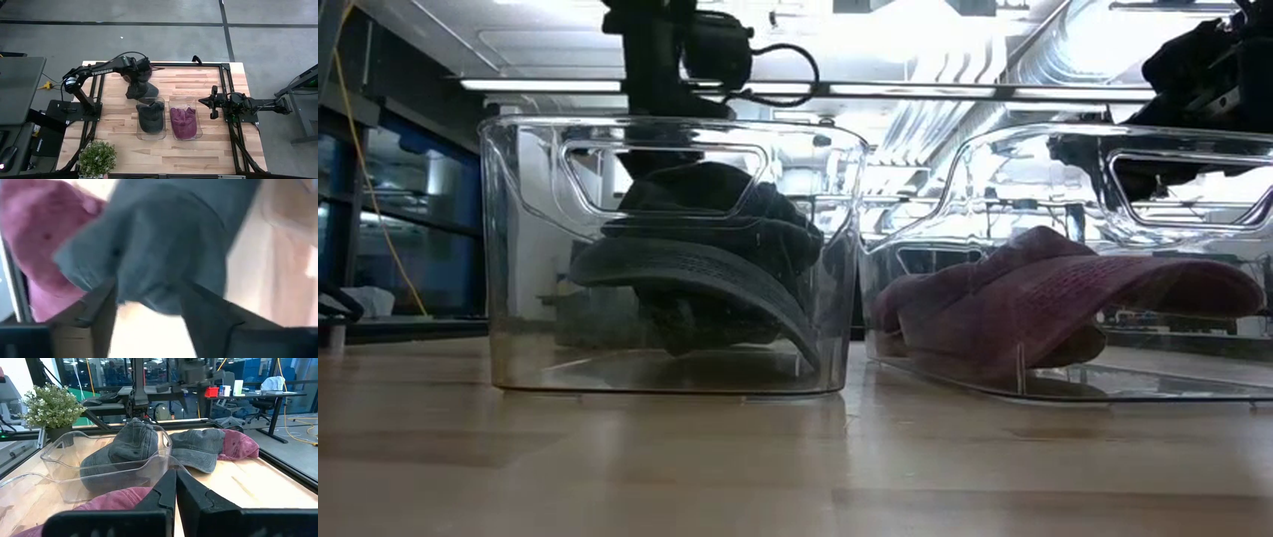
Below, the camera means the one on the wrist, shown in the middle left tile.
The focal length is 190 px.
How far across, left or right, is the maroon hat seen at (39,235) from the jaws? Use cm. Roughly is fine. 12 centimetres to the left
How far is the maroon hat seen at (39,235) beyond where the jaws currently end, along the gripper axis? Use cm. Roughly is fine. about 12 centimetres
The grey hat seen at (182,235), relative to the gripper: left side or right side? right
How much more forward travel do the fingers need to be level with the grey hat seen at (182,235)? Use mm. about 62 millimetres
